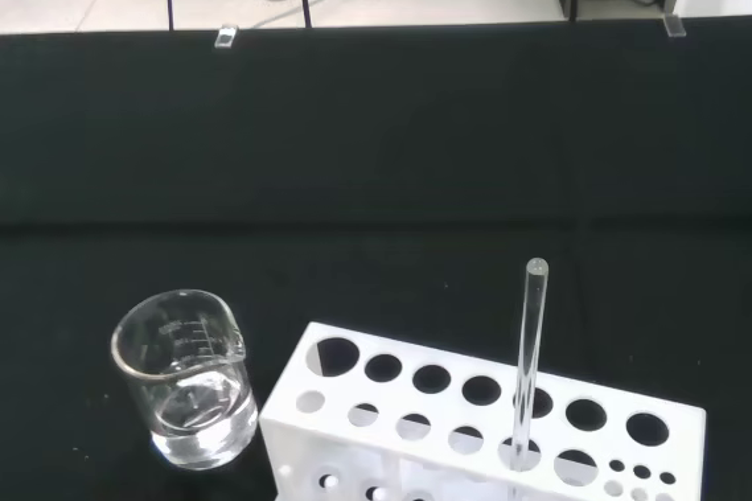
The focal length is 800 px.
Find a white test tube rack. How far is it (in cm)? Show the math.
Pixel: (386, 434)
Opposite edges: (265, 439), (702, 452)
Size in pixels = √((702 - 265)² + (452 - 439)²) = 437 px
Real size ≈ 22.9 cm
Depth = focal length · real size / size in pixels = 800 · 22.9 / 437 = 41.9 cm
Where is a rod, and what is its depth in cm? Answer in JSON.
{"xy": [535, 269], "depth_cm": 28.6}
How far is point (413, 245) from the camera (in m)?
0.651
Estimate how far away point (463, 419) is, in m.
0.424
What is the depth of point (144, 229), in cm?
67.4
